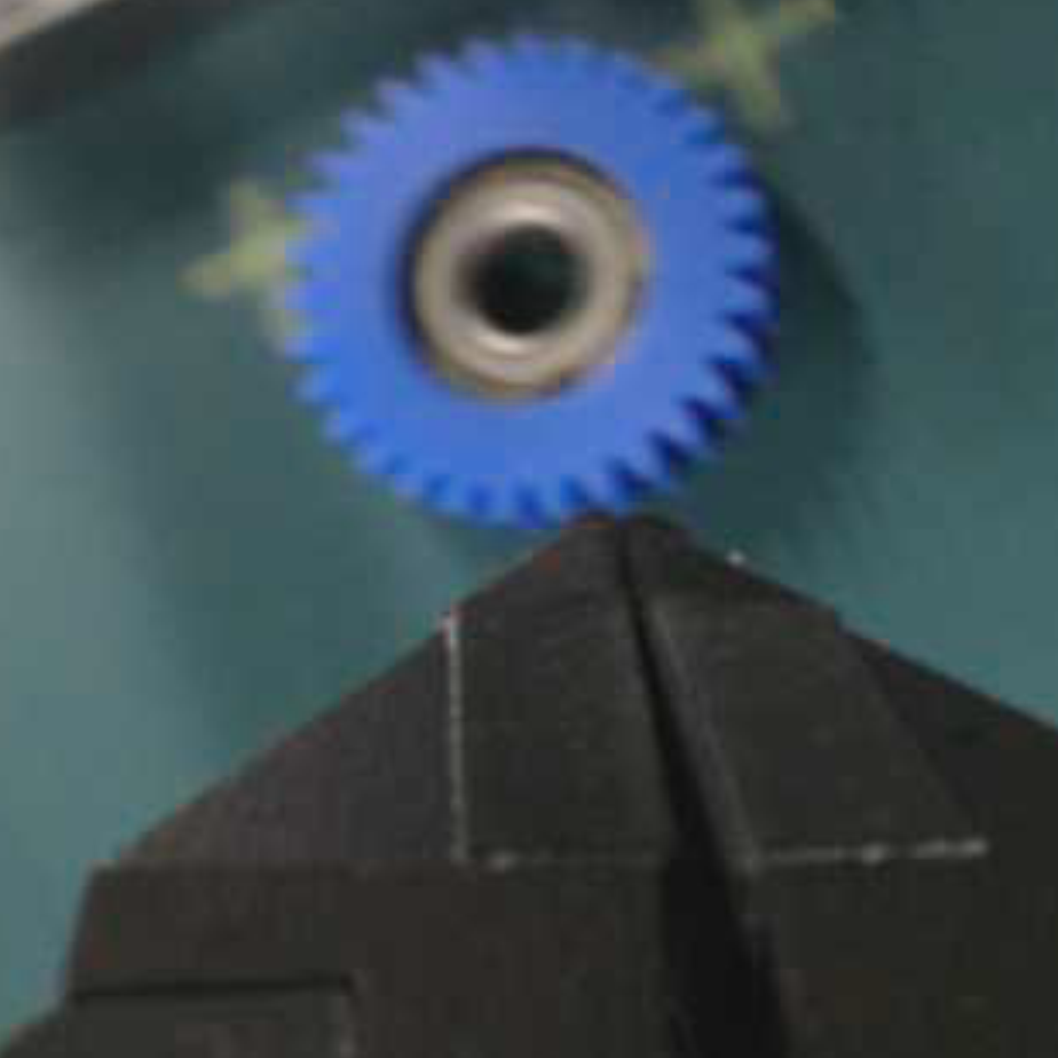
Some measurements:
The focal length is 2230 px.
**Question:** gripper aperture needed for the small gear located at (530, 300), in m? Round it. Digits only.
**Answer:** 0.06

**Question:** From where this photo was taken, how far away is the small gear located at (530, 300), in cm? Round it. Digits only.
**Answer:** 29

